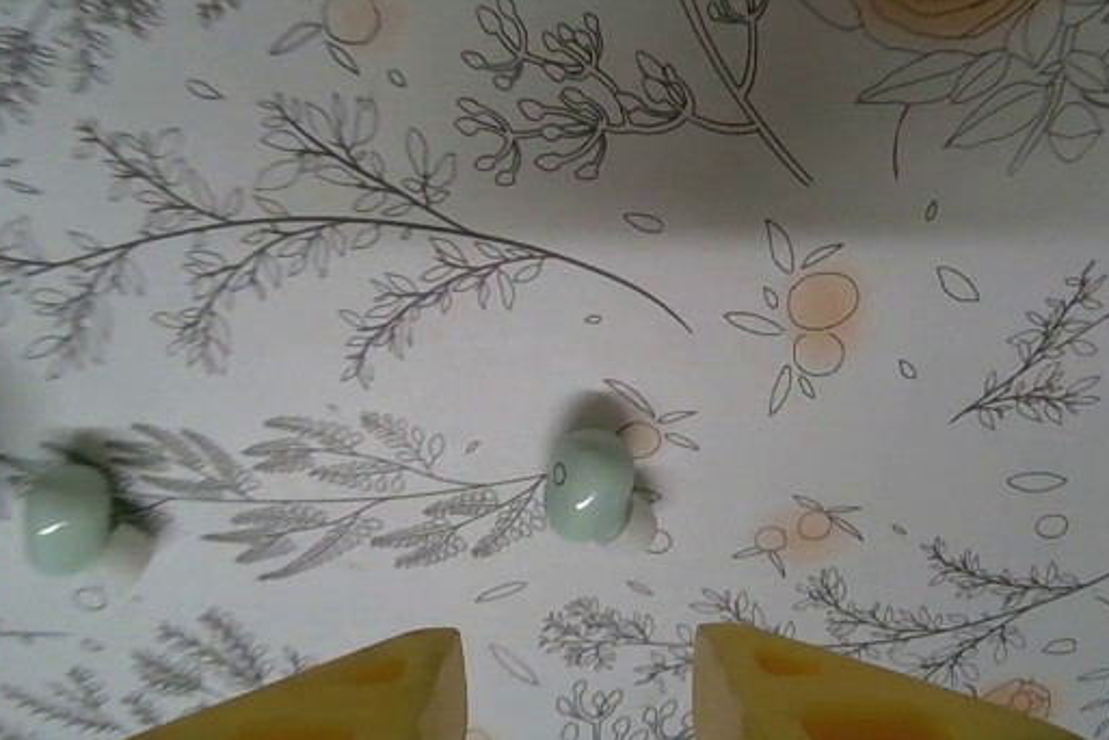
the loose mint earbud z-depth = 149 millimetres.
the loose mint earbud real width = 16 millimetres.
